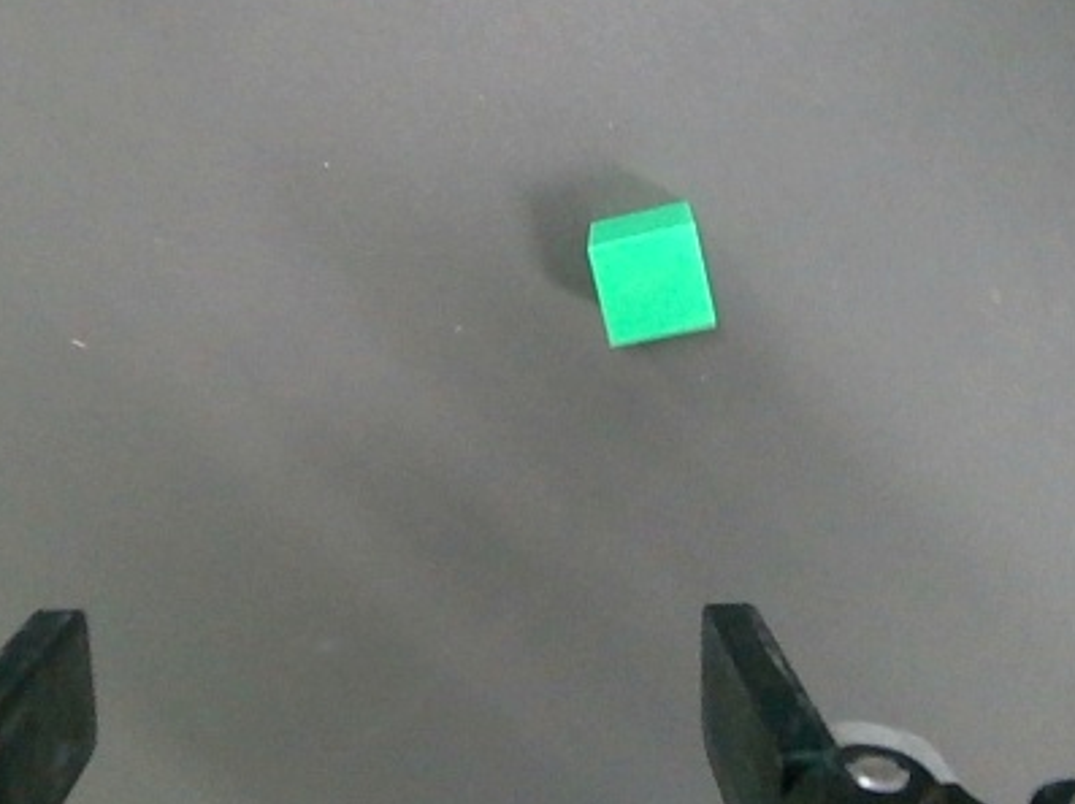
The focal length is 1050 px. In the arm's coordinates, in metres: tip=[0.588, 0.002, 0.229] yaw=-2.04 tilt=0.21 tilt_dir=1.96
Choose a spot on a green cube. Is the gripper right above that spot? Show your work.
Green cube: at (648, 255)
Going straight down, the gripper lands at: (521, 296)
Error right in the picture ≈ 0.045 m
Error up in the picture ≈ 0.023 m
Picture right, in the arm's axes = (cos(yaw), sin(yaw)) = (cos(-2.04), sin(-2.04)) = (-0.452, -0.892)
Picture up, in the arm's axes = (-sin(yaw), cos(yaw)) = (0.892, -0.452)
Move = error right * picture right + error up * picture up = 0.045 * (-0.452, -0.892) + 0.023 * (0.892, -0.452) = (0.000, -0.051) m
Target = tip + move = (0.588, 0.002) + (0.000, -0.051) = (0.588, -0.049) m
Distance to move = sqrt(0.000^2 + (-0.051)^2) = 0.051 m
Lined up (within 0.02 m)? 0.051 >= 0.02, so no
